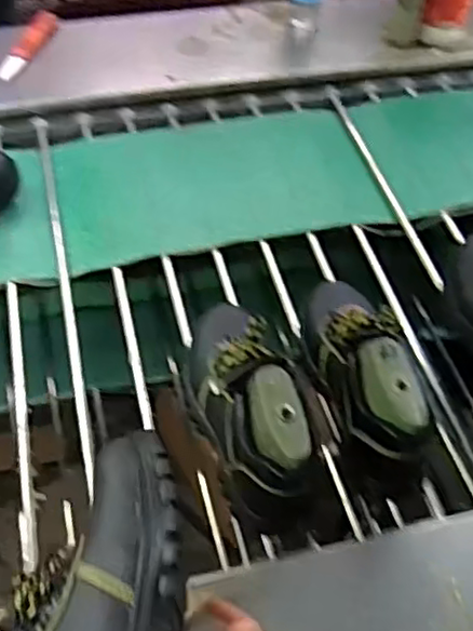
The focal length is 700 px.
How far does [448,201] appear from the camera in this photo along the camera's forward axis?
1182mm

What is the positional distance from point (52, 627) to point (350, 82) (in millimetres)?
1143

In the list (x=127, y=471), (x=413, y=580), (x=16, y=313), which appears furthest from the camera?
(x=16, y=313)

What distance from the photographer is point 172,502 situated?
50.1 centimetres

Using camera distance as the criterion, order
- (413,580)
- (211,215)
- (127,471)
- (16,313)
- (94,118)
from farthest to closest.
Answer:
(94,118) → (211,215) → (16,313) → (413,580) → (127,471)

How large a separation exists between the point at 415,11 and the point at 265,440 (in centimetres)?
99.4

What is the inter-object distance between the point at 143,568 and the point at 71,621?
2.33 inches

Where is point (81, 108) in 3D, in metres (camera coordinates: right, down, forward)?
(-0.267, -0.349, 1.275)

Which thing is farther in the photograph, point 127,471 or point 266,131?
point 266,131

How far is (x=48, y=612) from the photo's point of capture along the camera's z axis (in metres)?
0.46

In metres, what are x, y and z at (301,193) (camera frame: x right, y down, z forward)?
(0.102, -0.186, 1.143)

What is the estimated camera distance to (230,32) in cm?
142.8

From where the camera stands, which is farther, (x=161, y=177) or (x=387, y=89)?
(x=387, y=89)

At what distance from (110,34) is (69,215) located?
0.50m

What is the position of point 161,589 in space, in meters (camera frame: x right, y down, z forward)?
(-0.052, 0.190, 0.467)

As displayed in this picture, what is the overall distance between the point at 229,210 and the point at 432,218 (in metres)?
0.32

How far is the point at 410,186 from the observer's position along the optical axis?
1.20 meters

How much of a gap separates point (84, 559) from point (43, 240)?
633 mm

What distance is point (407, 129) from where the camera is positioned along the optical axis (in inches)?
51.26

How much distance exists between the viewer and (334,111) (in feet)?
4.29

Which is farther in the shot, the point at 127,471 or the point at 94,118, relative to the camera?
the point at 94,118

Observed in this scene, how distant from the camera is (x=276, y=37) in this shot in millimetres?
1440

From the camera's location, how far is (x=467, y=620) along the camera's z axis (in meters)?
0.63
